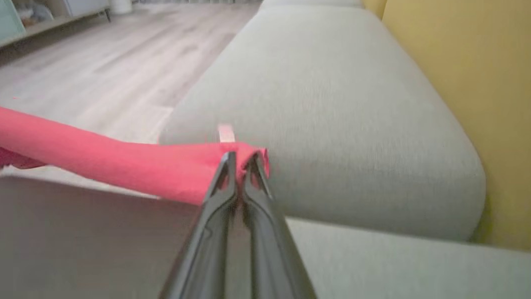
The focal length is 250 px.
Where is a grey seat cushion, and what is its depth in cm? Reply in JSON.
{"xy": [322, 93], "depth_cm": 47.3}
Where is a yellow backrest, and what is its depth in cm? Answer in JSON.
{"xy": [470, 13], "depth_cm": 49.2}
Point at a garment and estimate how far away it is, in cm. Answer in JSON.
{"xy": [62, 145], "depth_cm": 15.3}
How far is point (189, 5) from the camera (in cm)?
308.8
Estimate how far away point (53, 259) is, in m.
0.224
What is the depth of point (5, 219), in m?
0.266
